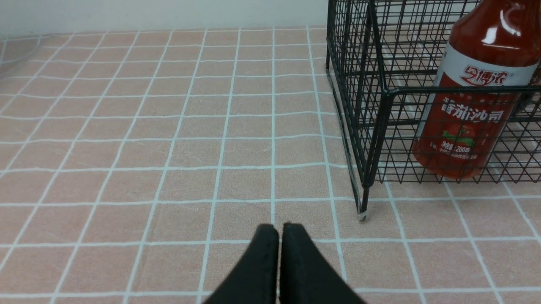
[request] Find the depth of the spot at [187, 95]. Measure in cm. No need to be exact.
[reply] 44
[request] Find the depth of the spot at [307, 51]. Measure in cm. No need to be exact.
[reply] 51
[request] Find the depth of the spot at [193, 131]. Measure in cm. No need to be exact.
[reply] 38
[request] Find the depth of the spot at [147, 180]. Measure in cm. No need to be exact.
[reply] 33
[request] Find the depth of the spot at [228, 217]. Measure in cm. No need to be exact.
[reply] 30
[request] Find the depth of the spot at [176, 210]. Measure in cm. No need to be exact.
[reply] 31
